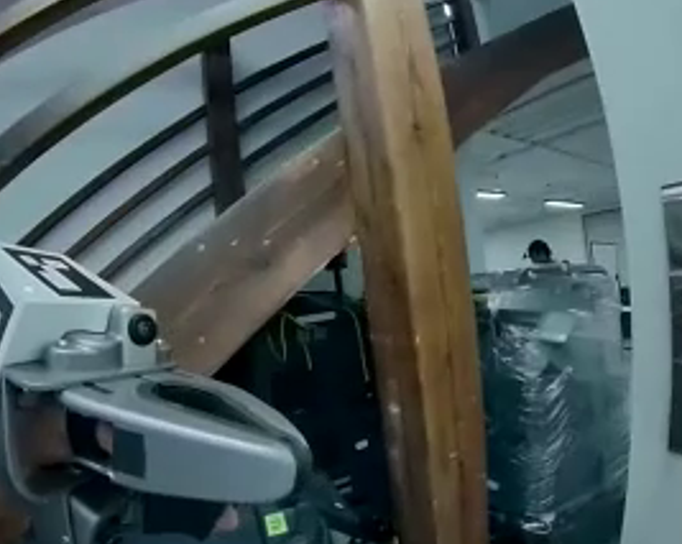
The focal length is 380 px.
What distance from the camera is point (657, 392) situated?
15.77 inches

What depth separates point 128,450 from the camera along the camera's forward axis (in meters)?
0.128

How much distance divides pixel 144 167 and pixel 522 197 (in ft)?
9.768

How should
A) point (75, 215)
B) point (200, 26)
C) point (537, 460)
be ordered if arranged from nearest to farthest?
point (200, 26) → point (537, 460) → point (75, 215)

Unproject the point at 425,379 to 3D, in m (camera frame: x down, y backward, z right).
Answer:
(0.188, -0.657, 0.150)

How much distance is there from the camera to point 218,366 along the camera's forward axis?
64.1 centimetres

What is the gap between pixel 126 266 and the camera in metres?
1.756

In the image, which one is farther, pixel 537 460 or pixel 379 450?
pixel 379 450

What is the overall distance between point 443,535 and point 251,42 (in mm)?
2573

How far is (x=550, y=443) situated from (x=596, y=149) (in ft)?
10.699

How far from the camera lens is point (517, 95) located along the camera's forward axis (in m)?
1.140

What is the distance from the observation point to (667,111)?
38.9cm

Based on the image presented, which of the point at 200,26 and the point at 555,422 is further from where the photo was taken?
the point at 555,422

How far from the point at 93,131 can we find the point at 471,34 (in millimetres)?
2505

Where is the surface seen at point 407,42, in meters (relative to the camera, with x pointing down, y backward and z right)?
(-0.465, -0.748, 0.124)

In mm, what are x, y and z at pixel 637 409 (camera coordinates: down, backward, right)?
(172, -425, 413)

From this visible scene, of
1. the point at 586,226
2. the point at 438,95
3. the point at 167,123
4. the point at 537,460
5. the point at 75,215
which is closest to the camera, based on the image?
the point at 438,95

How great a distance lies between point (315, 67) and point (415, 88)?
1.933m

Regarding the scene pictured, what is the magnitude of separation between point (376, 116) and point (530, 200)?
315.0 centimetres

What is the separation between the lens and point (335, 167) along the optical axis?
2.655 feet

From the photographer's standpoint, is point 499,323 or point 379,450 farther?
point 379,450

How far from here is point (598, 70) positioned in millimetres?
470

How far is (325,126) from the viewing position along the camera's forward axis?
2.379 meters
